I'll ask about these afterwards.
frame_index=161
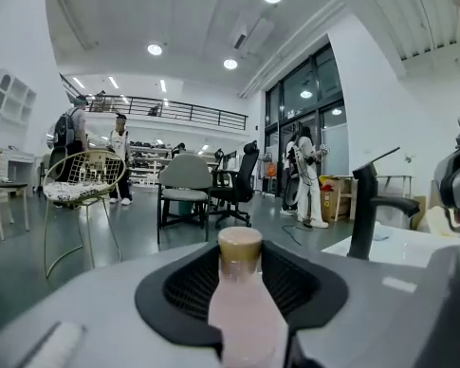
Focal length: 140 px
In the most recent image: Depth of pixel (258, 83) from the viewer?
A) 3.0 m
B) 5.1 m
B

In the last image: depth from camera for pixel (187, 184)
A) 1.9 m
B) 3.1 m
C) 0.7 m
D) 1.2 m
D

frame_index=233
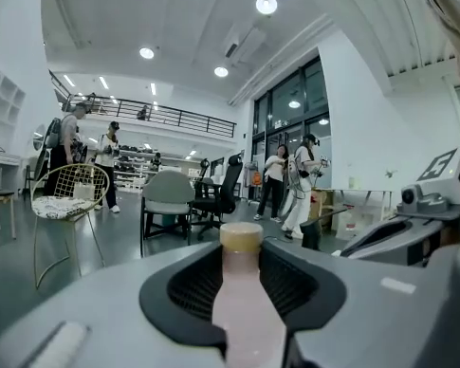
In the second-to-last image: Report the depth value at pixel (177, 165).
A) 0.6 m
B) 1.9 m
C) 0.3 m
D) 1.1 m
D

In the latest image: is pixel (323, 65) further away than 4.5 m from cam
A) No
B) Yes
A

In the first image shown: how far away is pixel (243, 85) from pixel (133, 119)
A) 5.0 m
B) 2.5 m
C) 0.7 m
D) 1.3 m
A

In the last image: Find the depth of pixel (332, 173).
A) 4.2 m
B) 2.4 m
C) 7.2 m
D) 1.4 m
B

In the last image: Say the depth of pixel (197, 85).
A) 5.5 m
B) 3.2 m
A

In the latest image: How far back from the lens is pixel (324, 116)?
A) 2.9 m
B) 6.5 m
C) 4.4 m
A

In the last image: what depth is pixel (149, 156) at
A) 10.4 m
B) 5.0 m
B

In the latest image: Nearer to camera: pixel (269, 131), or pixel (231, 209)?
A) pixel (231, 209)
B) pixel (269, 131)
A

